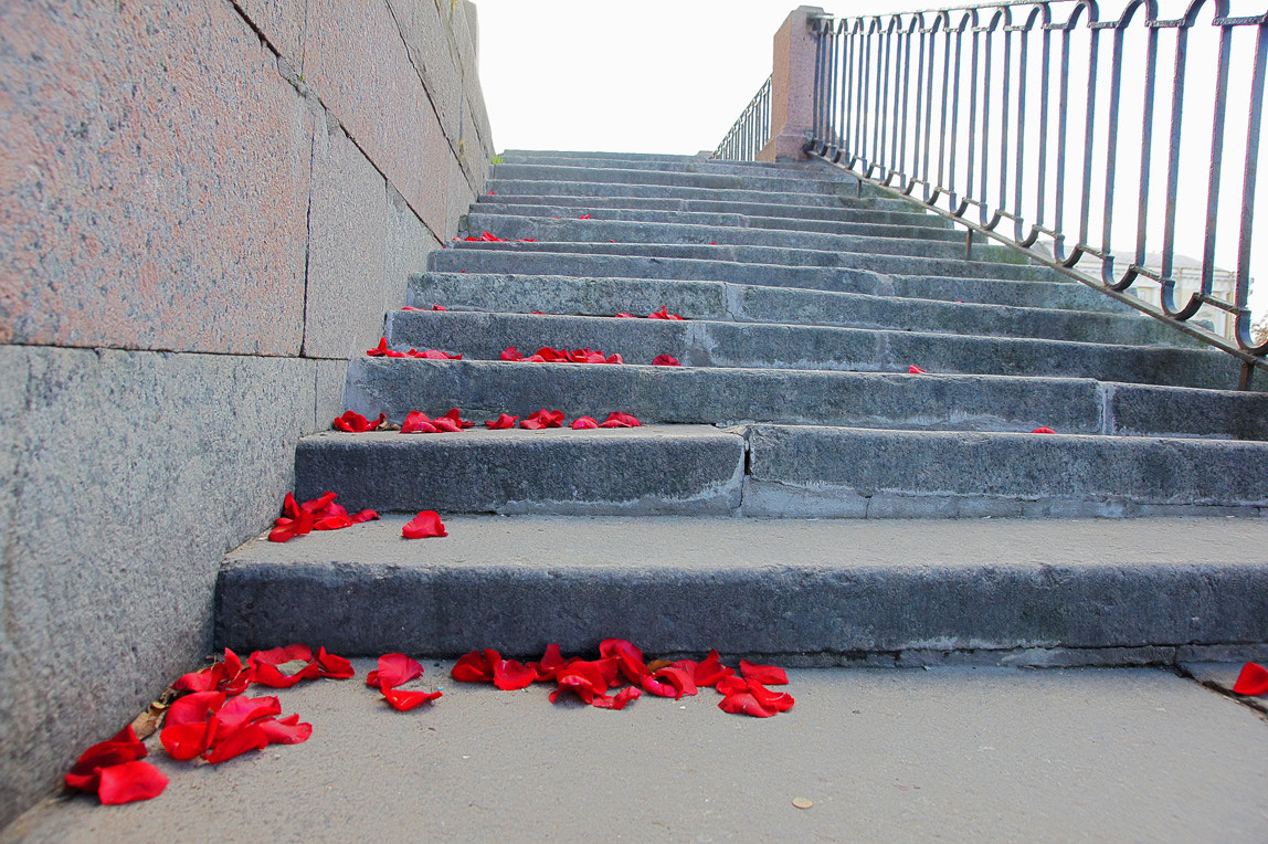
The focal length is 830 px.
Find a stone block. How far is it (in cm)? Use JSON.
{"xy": [345, 249], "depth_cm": 185.8}
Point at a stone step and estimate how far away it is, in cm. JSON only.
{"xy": [804, 349], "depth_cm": 235.8}
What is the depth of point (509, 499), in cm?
166.1
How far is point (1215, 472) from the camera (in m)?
1.878
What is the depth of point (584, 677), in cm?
132.0
